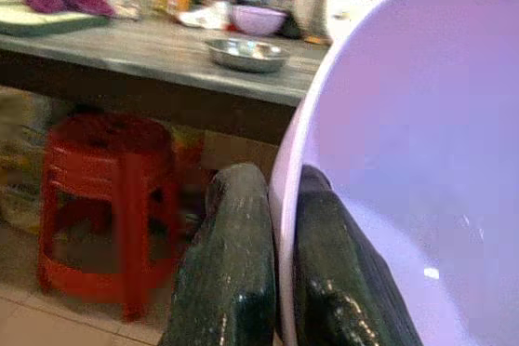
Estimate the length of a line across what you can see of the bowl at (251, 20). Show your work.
True size ≈ 13.5 cm
Edge pixels: (233, 18), (282, 24)
Size in pixels = sqrt((282 - 233)^2 + (24 - 18)^2) = 49 px
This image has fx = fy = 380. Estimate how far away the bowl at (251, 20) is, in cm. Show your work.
Depth = focal length * true size / size in pixels = 380 * 13.5 / 49 = 104.7 cm
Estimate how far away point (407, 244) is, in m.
0.133
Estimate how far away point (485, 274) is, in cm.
13.1
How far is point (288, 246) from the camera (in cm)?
6.6
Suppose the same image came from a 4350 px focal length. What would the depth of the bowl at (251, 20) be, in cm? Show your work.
Depth = focal length * true size / size in pixels = 4350 * 13.5 / 49 = 1198.5 cm
